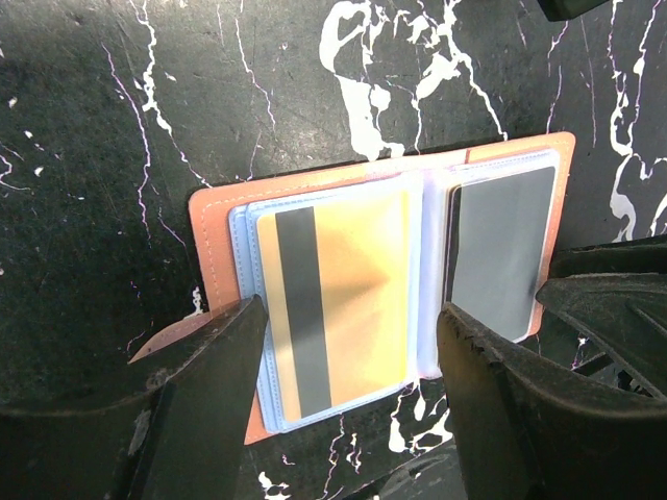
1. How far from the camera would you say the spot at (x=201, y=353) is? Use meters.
0.096 m
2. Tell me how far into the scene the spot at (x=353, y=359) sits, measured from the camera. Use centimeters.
17.8 cm
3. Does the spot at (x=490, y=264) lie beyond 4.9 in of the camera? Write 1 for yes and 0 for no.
1
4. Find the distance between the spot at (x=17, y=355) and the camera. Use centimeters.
13.2 cm
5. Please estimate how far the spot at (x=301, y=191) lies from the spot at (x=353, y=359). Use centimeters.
7.2 cm
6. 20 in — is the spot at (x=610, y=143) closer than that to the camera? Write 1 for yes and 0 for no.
1
